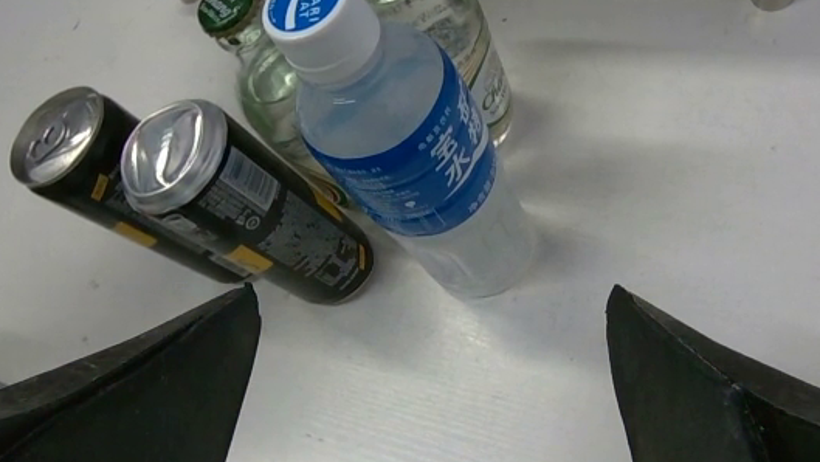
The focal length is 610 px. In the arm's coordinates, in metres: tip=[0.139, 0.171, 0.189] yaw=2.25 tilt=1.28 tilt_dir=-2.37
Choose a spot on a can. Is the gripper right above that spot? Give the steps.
Can: pixel (199, 172)
Spot straight below the gripper: (552, 399)
Error right in the picture: about -0.117 m
Error up in the picture: about 0.076 m
Picture right, in the arm's axes = (cos(yaw), sin(yaw)) = (cos(2.25), sin(2.25)) = (-0.628, 0.778)
Picture up, in the arm's axes = (-sin(yaw), cos(yaw)) = (-0.778, -0.628)
Move = error right * picture right + error up * picture up = -0.117 * (-0.628, 0.778) + 0.076 * (-0.778, -0.628) = (0.014, -0.139) m
Goal = tip + move = (0.139, 0.171) + (0.014, -0.139) = (0.153, 0.032) m
Length of the move = sqrt(0.014^2 + (-0.139)^2) = 0.140 m
Lined up (within 0.02 m)? 0.140 >= 0.02, so no
